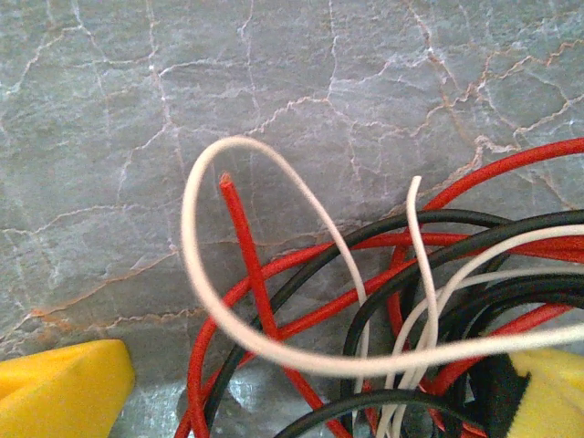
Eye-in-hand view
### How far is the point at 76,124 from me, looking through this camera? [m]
0.086m

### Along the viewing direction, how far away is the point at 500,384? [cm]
7.6cm

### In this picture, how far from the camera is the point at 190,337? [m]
0.094m

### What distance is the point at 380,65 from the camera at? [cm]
9.5cm

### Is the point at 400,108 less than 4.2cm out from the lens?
nope

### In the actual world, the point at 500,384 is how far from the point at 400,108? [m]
0.070m

